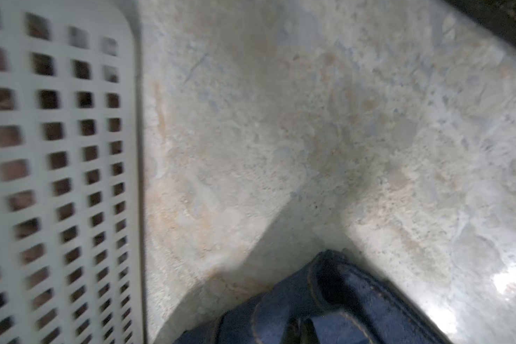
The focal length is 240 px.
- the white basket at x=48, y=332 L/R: left
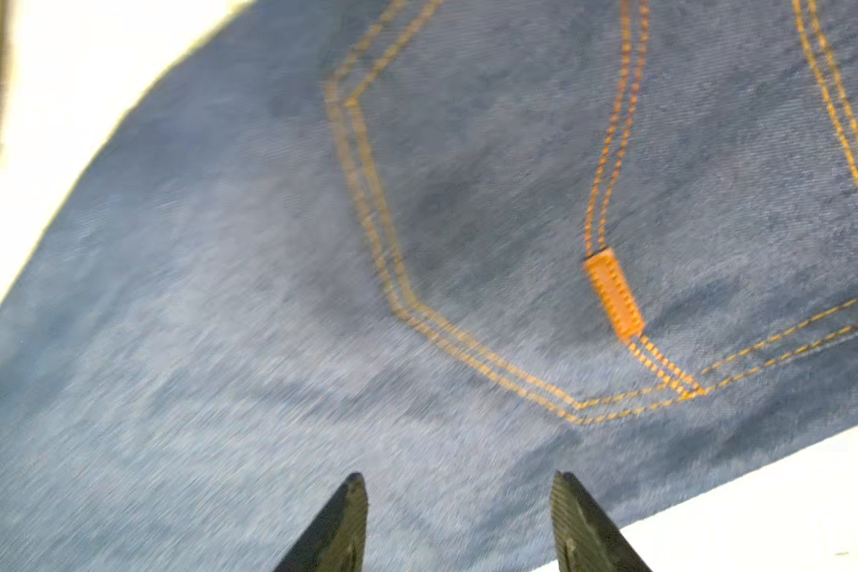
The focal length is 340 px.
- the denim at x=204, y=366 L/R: left
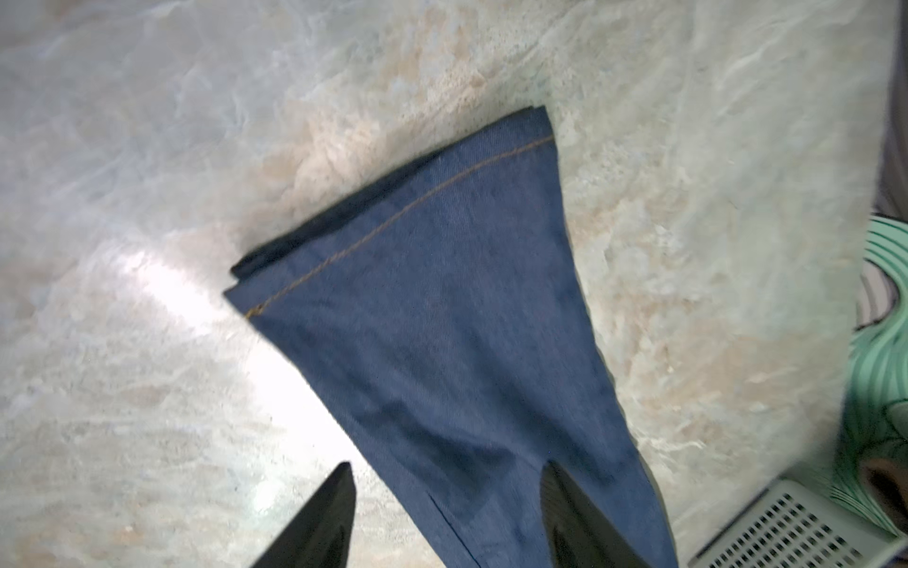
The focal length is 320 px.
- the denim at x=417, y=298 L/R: left
